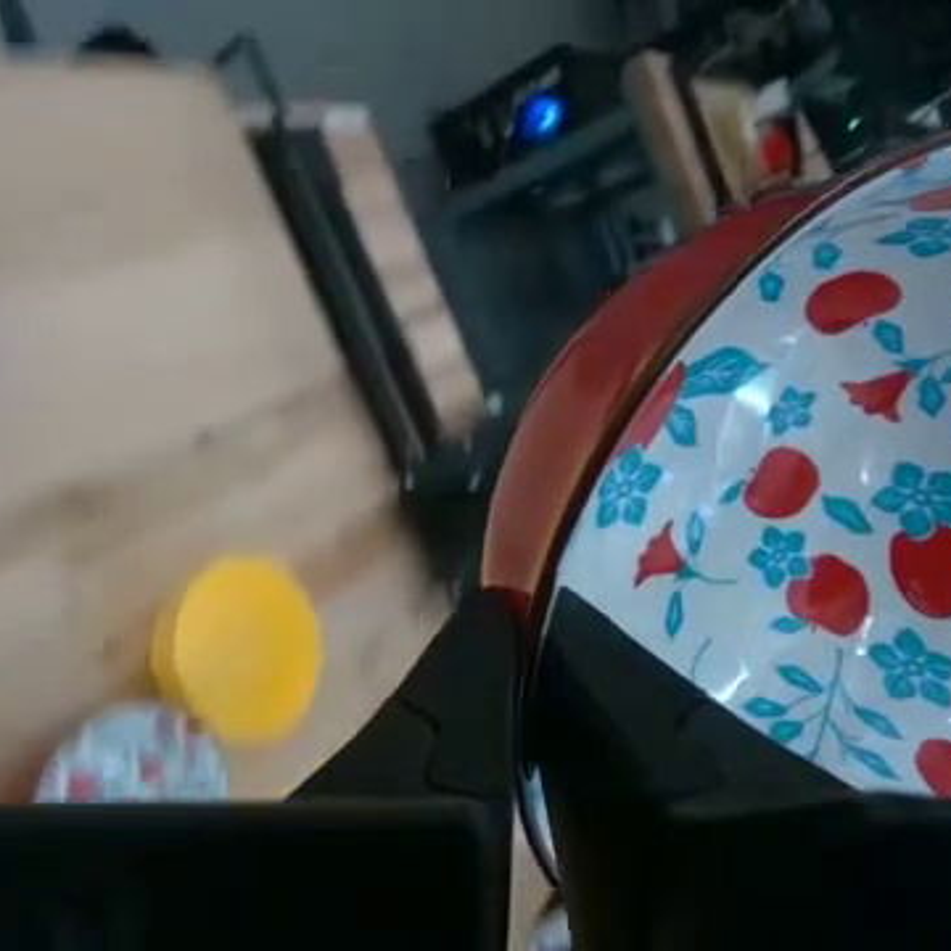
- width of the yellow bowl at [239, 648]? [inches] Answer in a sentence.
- Edge to edge, the yellow bowl at [239, 648] spans 4.3 in.
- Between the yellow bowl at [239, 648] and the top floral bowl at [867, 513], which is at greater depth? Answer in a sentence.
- In this photo, of the yellow bowl at [239, 648] and the top floral bowl at [867, 513], the more distant one is the yellow bowl.
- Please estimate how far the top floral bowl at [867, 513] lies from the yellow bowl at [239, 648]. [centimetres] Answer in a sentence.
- The yellow bowl at [239, 648] lies at a distance from the top floral bowl at [867, 513] of about 46.4 cm.
